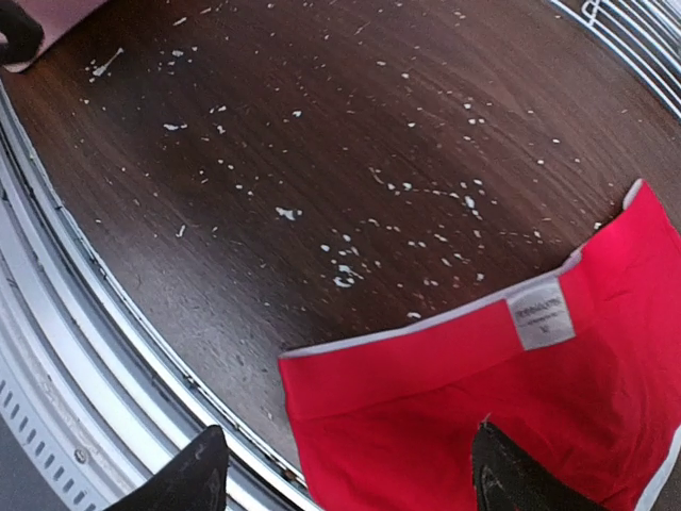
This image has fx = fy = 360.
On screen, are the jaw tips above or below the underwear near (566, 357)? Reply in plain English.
The jaw tips appear below the underwear near (566, 357) in the image.
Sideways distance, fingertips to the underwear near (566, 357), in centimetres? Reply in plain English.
To line the gripper up with the underwear near (566, 357), it needs to move 12.0 cm to the right.
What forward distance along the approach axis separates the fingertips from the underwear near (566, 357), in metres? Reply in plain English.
Ignoring sideways offset, the underwear near (566, 357) is ahead of the fingertips along the gripper's axis by 0.069 m.
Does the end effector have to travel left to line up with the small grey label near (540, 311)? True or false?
false
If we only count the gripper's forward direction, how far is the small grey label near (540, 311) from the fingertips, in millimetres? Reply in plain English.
Depth-wise, along the approach, the small grey label near (540, 311) lies in front of the fingers by 86 mm.
